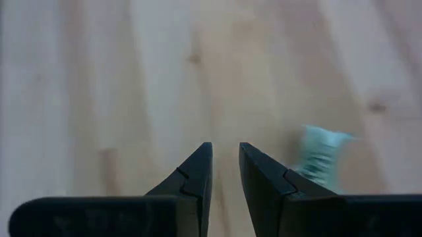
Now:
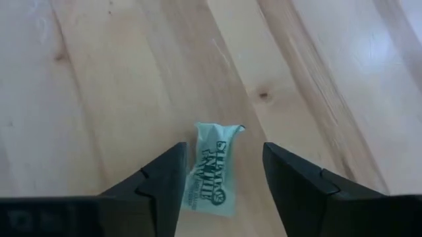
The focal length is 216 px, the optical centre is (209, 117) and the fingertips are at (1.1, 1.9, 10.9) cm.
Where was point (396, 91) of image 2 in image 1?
out of view
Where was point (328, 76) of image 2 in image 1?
out of view
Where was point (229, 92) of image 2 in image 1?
[339, 100]
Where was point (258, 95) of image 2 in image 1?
[373, 105]
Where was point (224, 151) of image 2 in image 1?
[330, 155]
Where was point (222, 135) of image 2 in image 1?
[328, 140]
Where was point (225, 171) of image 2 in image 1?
[329, 173]
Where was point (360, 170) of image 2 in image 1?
out of view
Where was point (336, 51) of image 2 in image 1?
out of view
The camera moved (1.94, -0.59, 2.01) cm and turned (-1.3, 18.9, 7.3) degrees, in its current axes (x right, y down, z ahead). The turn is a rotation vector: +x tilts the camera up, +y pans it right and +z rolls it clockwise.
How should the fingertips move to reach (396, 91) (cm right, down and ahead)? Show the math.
In image 1: out of view, so can't triangulate
Depth by eye ≈ 14.1 cm
Right of the camera ≈ 12.4 cm
Down from the camera ≈ -1.7 cm
Offset = (right, down, depth) - fingertips = (12.4, -1.7, 14.1) - (1.1, 1.9, 10.9) = (11.3, -3.6, 3.2) cm
Would the fingertips close on that exact spot? no
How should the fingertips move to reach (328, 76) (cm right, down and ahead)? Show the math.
In image 1: out of view, so can't triangulate
Depth by eye ≈ 13.8 cm
Right of the camera = (x - centre x) × depth / focal length = (328 - 209) × 13.8 / 216 = 7.6 cm
Down from the camera = (y - centre y) × depth / focal length = (76 - 117) × 13.8 / 216 = -2.6 cm
Offset = (right, down, depth) - fingertips = (7.6, -2.6, 13.8) - (1.1, 1.9, 10.9) = (6.5, -4.5, 2.9) cm
Would the fingertips close on that exact spot? no
